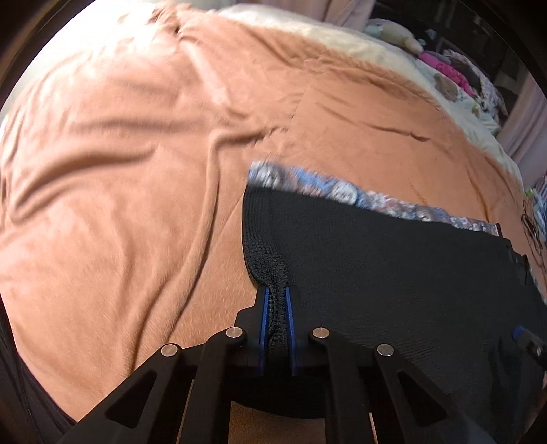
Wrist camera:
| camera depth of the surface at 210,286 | 13.3 cm |
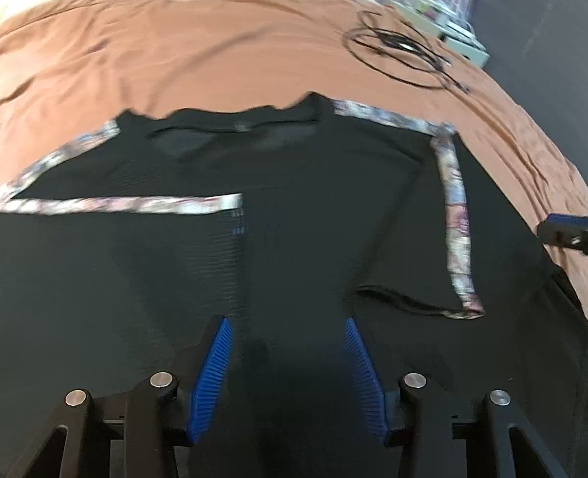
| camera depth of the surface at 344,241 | 20.1 cm |
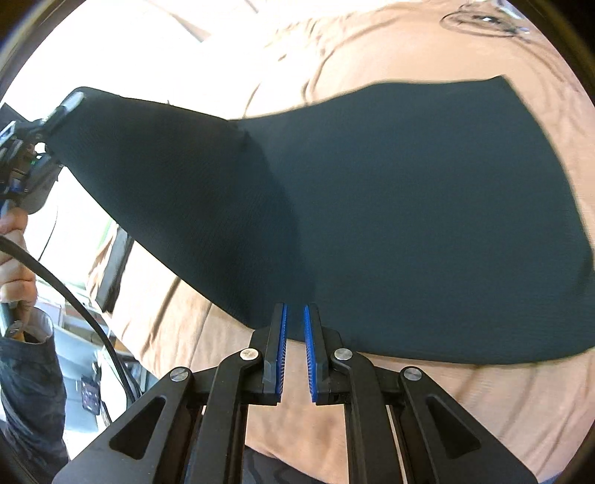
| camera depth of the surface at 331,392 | 6.8 cm |
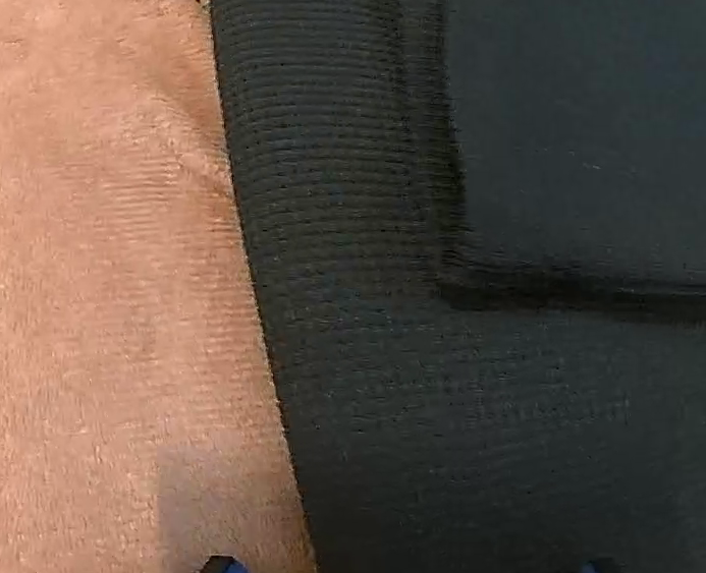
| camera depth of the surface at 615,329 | 13.1 cm |
